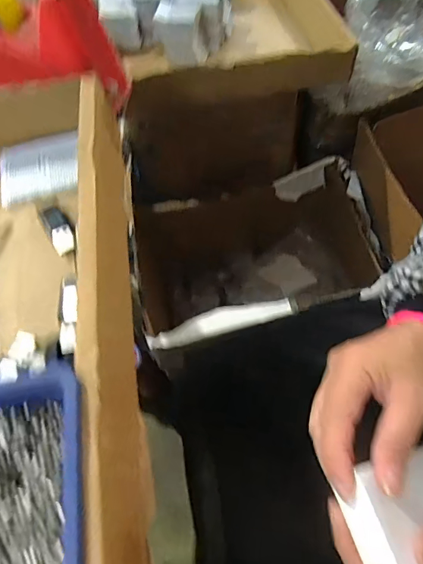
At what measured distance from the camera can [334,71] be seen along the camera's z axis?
56.5 cm

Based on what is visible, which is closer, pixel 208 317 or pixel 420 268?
pixel 420 268

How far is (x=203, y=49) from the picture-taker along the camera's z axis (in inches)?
24.46

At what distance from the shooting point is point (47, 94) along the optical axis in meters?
0.319

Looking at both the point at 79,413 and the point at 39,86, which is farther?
the point at 39,86

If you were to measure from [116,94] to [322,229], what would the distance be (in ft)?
1.784

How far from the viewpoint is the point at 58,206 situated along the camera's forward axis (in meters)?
0.323

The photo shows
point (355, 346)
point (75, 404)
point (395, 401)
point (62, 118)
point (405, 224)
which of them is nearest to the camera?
point (75, 404)

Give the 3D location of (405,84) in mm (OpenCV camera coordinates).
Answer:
(336, -342, 680)

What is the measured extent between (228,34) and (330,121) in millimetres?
230

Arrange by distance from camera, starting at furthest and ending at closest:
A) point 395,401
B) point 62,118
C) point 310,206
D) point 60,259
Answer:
point 310,206, point 62,118, point 60,259, point 395,401

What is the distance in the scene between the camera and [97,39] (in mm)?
327

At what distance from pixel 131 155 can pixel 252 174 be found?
0.253 meters

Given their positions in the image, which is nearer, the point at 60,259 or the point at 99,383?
the point at 99,383

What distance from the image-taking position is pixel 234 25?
27.10 inches

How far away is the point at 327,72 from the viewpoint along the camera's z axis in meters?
0.565

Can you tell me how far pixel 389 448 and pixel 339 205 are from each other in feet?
2.047

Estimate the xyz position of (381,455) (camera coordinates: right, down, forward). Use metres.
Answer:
(0.094, 0.094, 0.230)

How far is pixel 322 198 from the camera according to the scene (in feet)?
2.604

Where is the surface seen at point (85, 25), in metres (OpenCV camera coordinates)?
(-0.093, -0.192, 0.315)

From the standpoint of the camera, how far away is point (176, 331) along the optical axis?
2.233 ft

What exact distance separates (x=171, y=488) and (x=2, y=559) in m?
0.729

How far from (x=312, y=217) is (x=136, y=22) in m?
0.443
